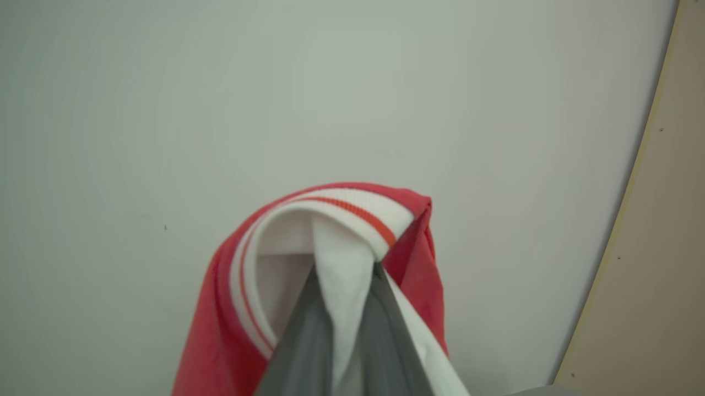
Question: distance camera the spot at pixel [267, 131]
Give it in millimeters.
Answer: Around 494 millimeters

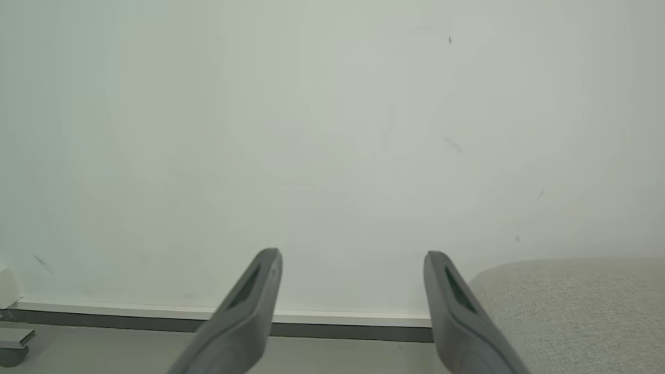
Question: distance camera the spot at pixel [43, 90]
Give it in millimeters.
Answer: Around 707 millimeters

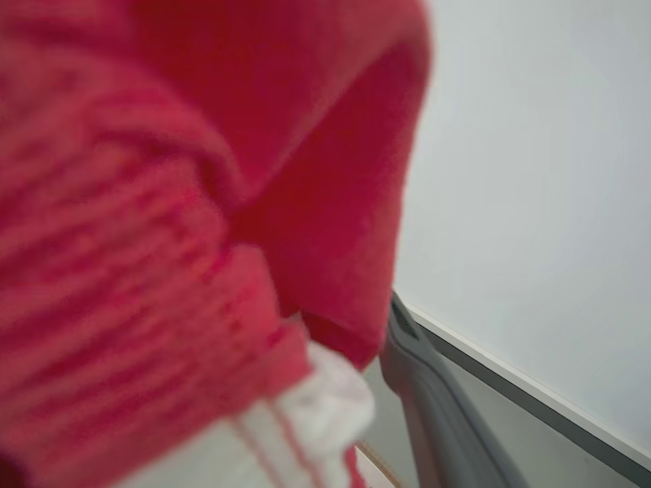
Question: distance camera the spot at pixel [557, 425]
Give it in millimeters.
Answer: Around 592 millimeters

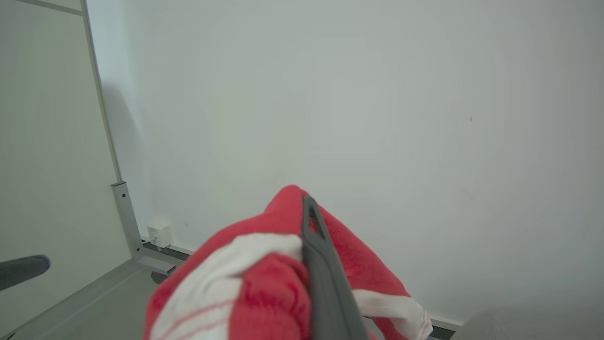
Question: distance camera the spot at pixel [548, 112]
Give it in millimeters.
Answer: Around 405 millimeters

